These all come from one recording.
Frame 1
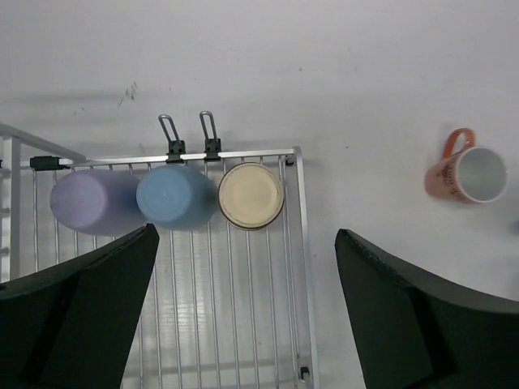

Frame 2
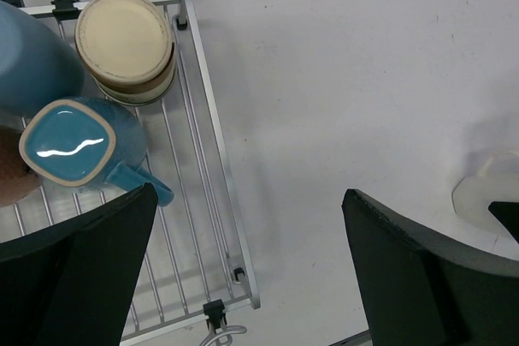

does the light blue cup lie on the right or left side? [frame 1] Left
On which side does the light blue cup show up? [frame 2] Left
